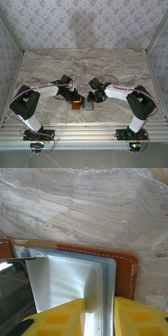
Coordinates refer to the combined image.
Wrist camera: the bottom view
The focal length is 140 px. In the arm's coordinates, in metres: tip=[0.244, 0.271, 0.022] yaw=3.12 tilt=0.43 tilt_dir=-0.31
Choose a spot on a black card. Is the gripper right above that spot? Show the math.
Black card: at (6, 290)
Going straight down, the gripper lands at: (99, 303)
Gap right in the picture ≈ -0.061 m
Gap up in the picture ≈ 0.009 m
Picture right, in the arm's axes = (cos(yaw), sin(yaw)) = (cos(3.12), sin(3.12)) = (-1.000, 0.022)
Picture up, in the arm's axes = (-sin(yaw), cos(yaw)) = (-0.022, -1.000)
Move = gap right · picture right + gap up · picture up = -0.061 · (-1.000, 0.022) + 0.009 · (-0.022, -1.000) = (0.061, -0.010) m
Target = tip + move = (0.244, 0.271) + (0.061, -0.010) = (0.305, 0.261) m
Distance to move = √(0.061² + (-0.010)²) = 0.062 m
Lined up (within 0.02 m)? 0.062 ≥ 0.02, so no
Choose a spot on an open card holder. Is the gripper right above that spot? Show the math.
Open card holder: at (124, 269)
Going straight down, the gripper lands at: (99, 303)
Gap right in the picture ≈ 0.014 m
Gap up in the picture ≈ 0.025 m
Picture right, in the arm's axes = (cos(yaw), sin(yaw)) = (cos(3.12), sin(3.12)) = (-1.000, 0.022)
Picture up, in the arm's axes = (-sin(yaw), cos(yaw)) = (-0.022, -1.000)
Move = gap right · picture right + gap up · picture up = 0.014 · (-1.000, 0.022) + 0.025 · (-0.022, -1.000) = (-0.015, -0.025) m
Target = tip + move = (0.244, 0.271) + (-0.015, -0.025) = (0.229, 0.246) m
Distance to move = √((-0.015)² + (-0.025)²) = 0.029 m
Lined up (within 0.02 m)? 0.029 ≥ 0.02, so no
